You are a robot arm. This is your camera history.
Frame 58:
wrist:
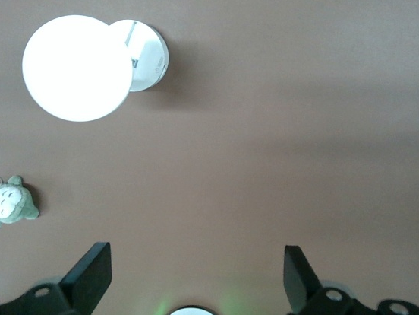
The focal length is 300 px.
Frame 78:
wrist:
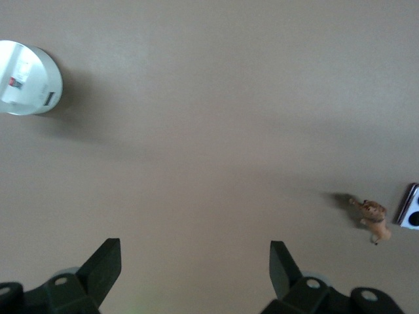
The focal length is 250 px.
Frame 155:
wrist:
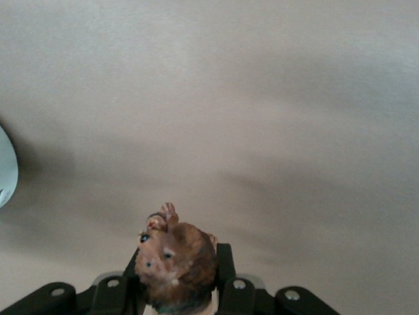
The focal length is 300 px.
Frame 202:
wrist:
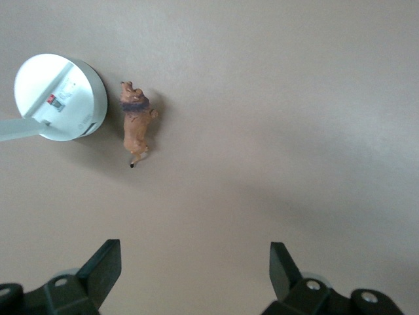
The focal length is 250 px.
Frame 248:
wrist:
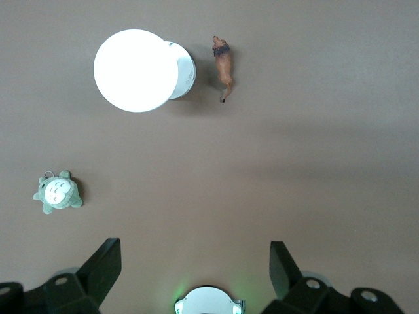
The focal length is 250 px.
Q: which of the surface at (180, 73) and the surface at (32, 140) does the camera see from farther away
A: surface at (32, 140)
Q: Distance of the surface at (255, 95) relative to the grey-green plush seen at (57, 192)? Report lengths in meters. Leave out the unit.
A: 0.509
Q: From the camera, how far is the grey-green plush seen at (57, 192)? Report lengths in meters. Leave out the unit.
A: 0.590
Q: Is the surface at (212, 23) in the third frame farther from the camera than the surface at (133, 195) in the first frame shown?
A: nope
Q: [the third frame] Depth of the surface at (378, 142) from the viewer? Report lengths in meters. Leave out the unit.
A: 0.237
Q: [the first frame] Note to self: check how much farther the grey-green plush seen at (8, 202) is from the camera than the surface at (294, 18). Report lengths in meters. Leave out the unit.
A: 0.085
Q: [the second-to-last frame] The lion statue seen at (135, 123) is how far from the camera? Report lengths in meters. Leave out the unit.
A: 0.319
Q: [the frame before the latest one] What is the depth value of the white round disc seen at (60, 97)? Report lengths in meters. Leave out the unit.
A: 0.354
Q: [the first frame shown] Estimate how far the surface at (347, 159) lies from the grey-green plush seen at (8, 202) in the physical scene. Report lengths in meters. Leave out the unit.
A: 0.669
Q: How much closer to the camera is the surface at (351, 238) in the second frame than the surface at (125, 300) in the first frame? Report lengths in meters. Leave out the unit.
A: 0.226
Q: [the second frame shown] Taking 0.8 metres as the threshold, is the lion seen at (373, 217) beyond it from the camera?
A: nope
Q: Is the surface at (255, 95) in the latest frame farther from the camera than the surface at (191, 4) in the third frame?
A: yep
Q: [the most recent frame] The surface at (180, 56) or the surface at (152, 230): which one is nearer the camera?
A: surface at (180, 56)
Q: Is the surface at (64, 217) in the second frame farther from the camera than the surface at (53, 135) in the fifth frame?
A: nope
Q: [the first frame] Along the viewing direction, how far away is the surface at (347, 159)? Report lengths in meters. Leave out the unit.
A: 0.569
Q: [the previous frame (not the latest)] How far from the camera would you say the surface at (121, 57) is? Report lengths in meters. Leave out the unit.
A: 0.354
